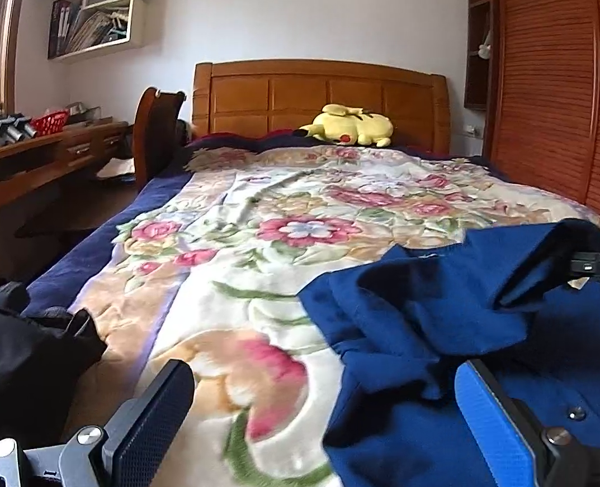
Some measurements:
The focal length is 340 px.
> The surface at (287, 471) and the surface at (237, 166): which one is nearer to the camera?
surface at (287, 471)
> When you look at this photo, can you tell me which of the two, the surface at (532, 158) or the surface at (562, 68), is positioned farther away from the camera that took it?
surface at (532, 158)
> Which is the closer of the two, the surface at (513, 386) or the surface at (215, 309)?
surface at (513, 386)
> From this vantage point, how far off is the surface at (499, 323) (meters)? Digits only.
0.232
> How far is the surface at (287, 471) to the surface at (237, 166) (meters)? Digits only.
1.229
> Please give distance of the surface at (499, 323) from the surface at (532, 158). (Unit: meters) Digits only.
1.401
